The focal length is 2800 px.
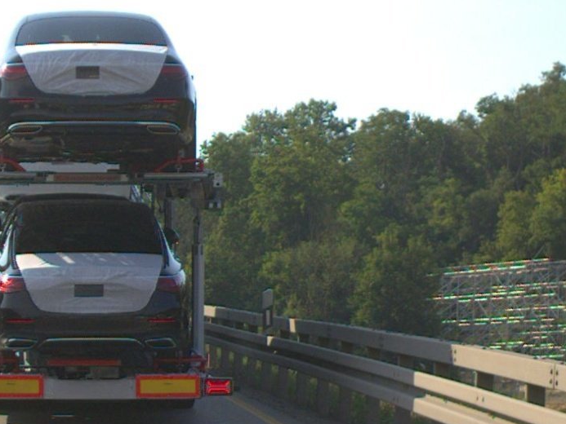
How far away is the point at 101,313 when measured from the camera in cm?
2408

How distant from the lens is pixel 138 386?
79.3 ft

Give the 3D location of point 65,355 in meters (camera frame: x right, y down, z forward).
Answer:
(-2.01, 1.32, 25.77)

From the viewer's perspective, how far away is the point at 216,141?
24931 millimetres

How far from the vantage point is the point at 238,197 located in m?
25.9

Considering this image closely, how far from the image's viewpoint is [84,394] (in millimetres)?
24083

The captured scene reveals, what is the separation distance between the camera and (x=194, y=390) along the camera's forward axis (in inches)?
954

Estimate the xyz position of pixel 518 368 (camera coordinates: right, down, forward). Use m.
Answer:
(1.57, 1.05, 18.84)

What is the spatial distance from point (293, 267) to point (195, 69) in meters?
9.66

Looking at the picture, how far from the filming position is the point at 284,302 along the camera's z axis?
33.6m

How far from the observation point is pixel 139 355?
2552 cm

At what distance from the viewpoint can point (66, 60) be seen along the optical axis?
2404cm

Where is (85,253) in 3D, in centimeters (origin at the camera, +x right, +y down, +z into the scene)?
(-172, 36, 2428)
